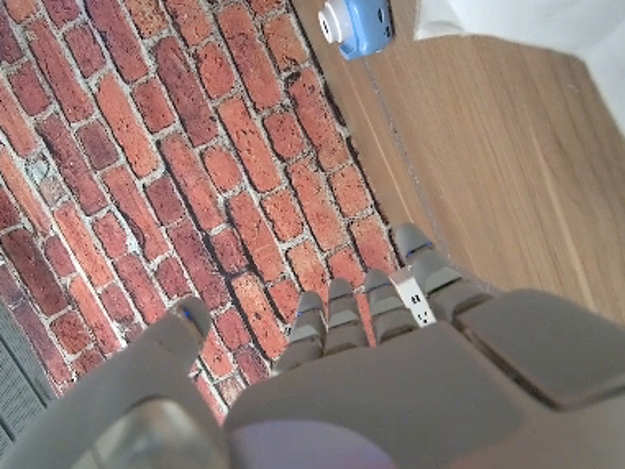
<question>Of the two, the spot at <607, 110> and the spot at <305, 27>, which one is farther back?</question>
<answer>the spot at <305, 27></answer>
<question>How far into the scene is the spot at <122, 163>, counting from the camera? A rough figure will do. Write numbers in words.</question>
<answer>seventy-one centimetres</answer>
<question>Would you say the spot at <200, 87> lies more than 100 centimetres from where the camera is? True or false?</question>
<answer>false</answer>
<question>From where the camera stands, is the spot at <581, 330> or the spot at <118, 341> closer?</question>
<answer>the spot at <581, 330></answer>
<question>What distance is the spot at <164, 174> from the camera at? A rough figure will do. Write numbers in words.</question>
<answer>seventy-two centimetres</answer>
